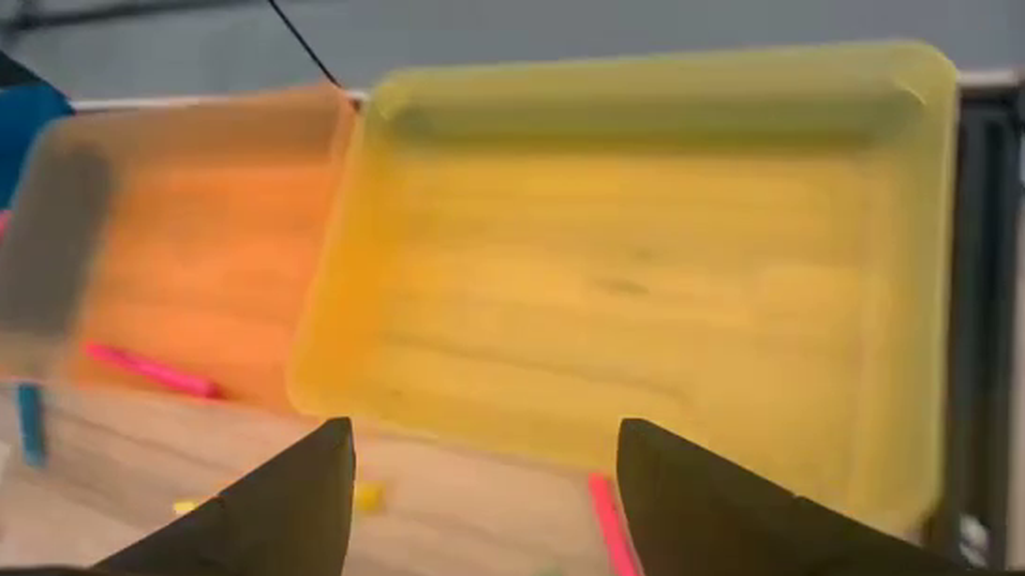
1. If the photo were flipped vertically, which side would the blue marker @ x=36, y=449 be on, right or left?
Left
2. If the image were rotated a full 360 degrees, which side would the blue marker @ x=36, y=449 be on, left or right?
Left
